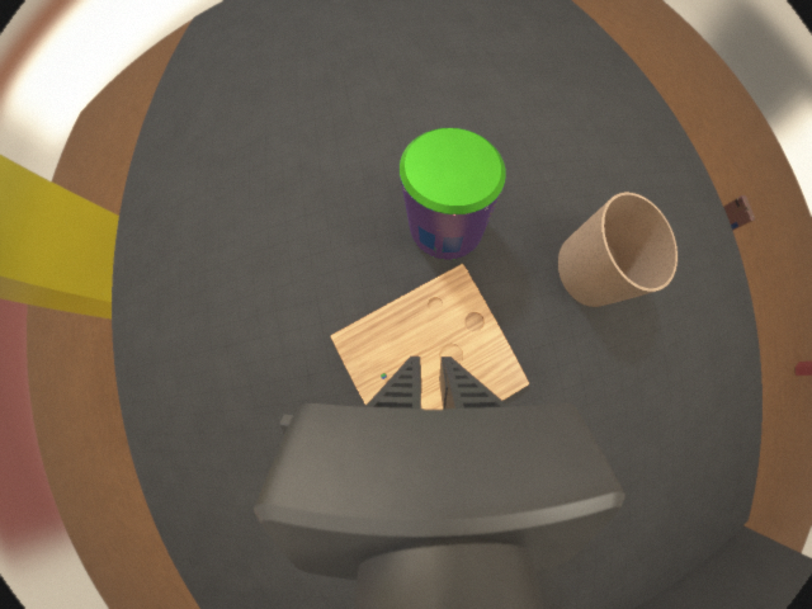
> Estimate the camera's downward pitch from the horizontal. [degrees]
80°
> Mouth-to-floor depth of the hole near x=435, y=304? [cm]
0.4 cm
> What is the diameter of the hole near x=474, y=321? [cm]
1.8 cm
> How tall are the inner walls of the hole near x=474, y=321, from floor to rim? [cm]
0.5 cm
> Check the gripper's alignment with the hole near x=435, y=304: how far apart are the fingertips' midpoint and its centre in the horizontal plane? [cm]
5.0 cm
